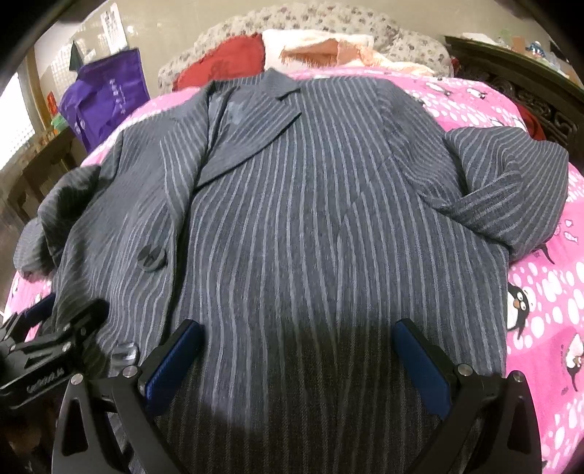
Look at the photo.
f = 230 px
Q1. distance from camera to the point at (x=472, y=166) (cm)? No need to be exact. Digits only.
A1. 12

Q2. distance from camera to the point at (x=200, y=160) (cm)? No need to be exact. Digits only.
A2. 18

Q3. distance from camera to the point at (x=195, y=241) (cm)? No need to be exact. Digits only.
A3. 13

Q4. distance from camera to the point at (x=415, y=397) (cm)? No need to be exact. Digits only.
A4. 7

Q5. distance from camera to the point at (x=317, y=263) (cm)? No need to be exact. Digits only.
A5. 11

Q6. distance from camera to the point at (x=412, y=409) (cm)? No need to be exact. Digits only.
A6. 7

